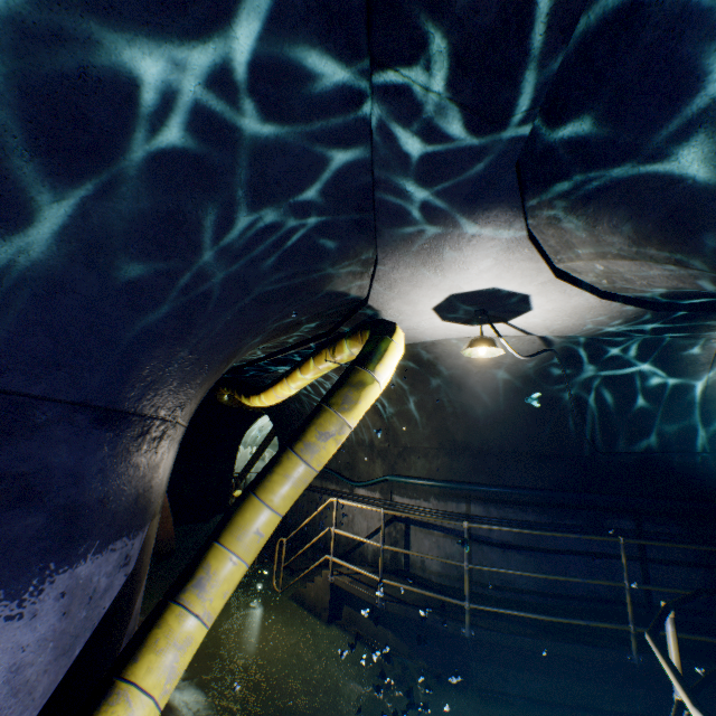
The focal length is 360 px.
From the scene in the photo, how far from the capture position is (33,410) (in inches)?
73.2

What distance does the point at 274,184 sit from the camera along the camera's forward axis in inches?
88.1

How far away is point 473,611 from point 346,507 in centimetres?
386

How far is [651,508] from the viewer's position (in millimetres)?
5625

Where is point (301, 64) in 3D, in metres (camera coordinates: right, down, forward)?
(-0.26, -1.36, 1.65)

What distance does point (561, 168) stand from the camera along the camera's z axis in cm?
218

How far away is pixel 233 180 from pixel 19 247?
3.49ft

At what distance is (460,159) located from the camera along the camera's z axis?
82.4 inches

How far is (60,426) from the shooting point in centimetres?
203

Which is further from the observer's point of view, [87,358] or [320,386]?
[320,386]

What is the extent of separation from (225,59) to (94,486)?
2.51m

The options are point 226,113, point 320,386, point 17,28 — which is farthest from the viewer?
point 320,386

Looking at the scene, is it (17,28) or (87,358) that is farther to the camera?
(87,358)

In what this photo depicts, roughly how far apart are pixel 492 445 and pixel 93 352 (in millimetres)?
5809

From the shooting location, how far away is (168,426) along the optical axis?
3070 mm

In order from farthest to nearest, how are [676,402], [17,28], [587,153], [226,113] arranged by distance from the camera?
[676,402], [587,153], [226,113], [17,28]

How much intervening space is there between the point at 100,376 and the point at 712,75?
336 cm

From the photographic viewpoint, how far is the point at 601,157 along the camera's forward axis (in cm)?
201

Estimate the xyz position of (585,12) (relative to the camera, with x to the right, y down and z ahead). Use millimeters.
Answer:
(926, -1404, 1456)

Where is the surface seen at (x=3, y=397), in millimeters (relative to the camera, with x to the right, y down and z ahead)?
(-1696, 190, 1715)

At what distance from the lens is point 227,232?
236 centimetres

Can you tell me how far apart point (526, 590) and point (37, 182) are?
7.20 metres
